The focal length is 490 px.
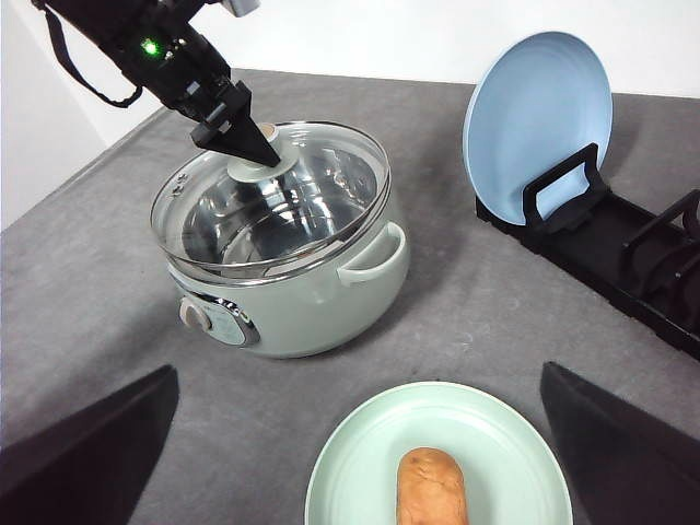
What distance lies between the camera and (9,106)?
4.329 feet

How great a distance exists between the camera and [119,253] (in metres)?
0.711

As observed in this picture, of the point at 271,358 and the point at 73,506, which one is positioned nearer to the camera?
the point at 73,506

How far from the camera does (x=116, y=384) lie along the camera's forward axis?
1.802 feet

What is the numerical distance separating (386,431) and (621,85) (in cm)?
59.9

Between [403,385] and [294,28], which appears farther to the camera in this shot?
[294,28]

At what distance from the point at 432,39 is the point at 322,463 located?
675 millimetres

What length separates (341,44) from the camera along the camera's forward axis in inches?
35.44

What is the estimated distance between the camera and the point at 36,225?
80.6cm

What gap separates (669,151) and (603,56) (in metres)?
0.177

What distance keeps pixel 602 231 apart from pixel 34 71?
1489mm

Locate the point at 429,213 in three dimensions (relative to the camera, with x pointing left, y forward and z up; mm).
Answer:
(-89, 631, 60)

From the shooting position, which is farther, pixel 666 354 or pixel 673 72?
pixel 673 72

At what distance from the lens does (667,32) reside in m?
0.634

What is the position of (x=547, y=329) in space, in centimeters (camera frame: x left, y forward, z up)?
(-18.3, 48.3, -6.7)

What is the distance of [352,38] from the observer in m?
0.880

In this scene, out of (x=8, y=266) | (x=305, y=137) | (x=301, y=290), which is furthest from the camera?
(x=8, y=266)

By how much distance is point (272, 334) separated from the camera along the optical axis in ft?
1.512

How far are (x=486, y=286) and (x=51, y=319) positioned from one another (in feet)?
1.800

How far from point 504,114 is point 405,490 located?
0.378 m

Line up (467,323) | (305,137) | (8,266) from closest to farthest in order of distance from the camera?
(467,323)
(305,137)
(8,266)

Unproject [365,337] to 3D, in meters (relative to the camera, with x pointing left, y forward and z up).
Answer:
(-0.007, 0.522, -0.081)

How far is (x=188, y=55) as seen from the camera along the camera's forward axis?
37.4 centimetres
